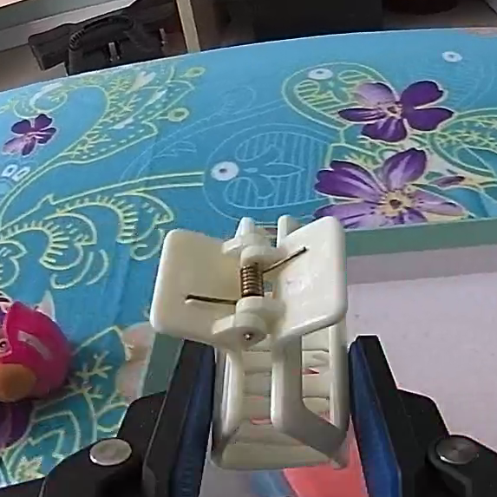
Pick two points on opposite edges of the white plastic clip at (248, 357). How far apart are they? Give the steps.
Real size ~ 5.2 cm
Edges: (246, 219), (251, 468)
Size in the image = sqrt((251 - 246)**2 + (468 - 219)**2) = 249 px
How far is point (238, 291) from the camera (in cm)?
10.2
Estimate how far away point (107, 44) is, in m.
1.04
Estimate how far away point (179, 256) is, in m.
0.11
